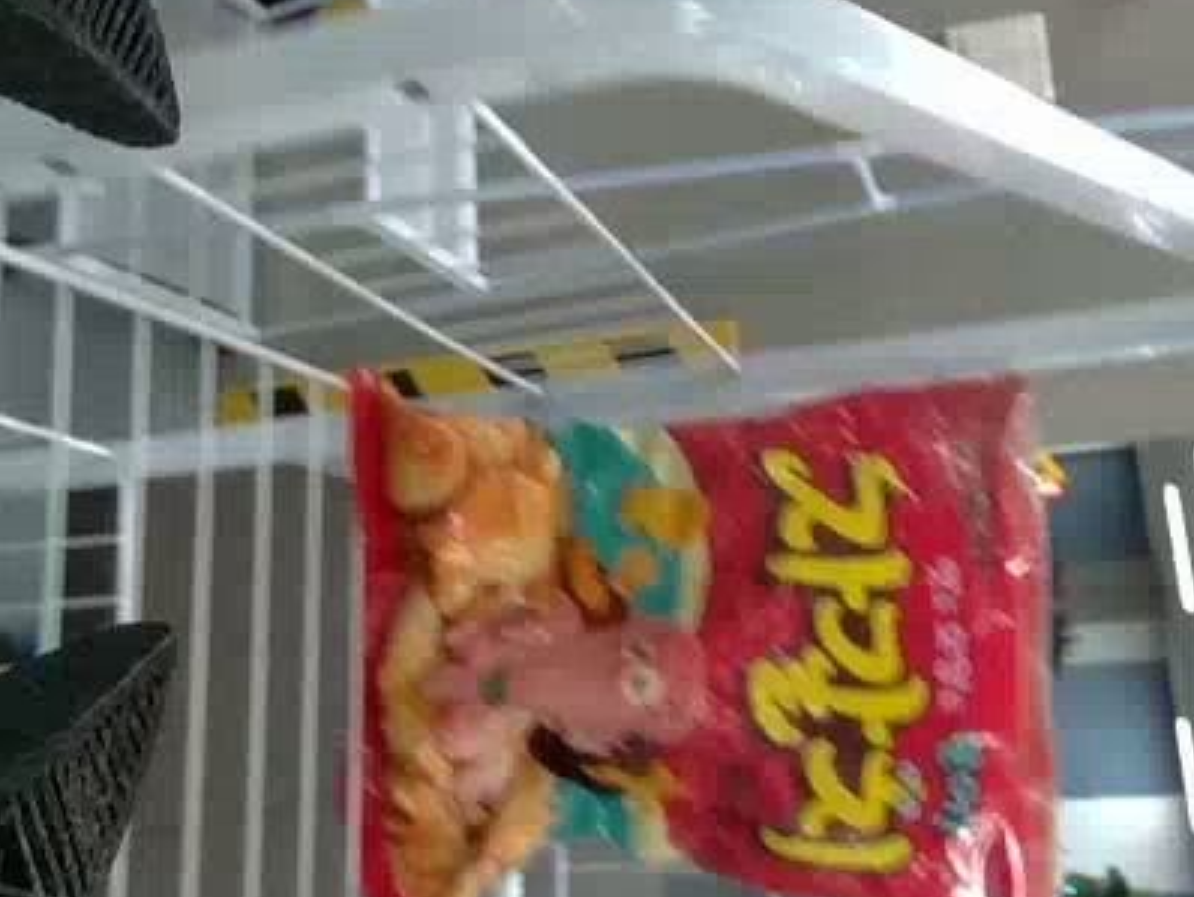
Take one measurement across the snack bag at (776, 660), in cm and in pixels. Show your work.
True size ~ 20.6 cm
Opposite edges: (368, 672), (1046, 653)
Size in the image = sqrt((1046 - 368)**2 + (672 - 653)**2) = 678 px
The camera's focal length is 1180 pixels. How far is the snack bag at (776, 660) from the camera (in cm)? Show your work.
Distance = focal length * true size / size in the image = 1180 * 20.6 / 678 = 35.9 cm
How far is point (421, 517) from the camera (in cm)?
35.0
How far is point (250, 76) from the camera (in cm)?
21.1
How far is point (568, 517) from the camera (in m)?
0.359
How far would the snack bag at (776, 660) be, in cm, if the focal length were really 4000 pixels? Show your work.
Distance = focal length * true size / size in the image = 4000 * 20.6 / 678 = 121.5 cm
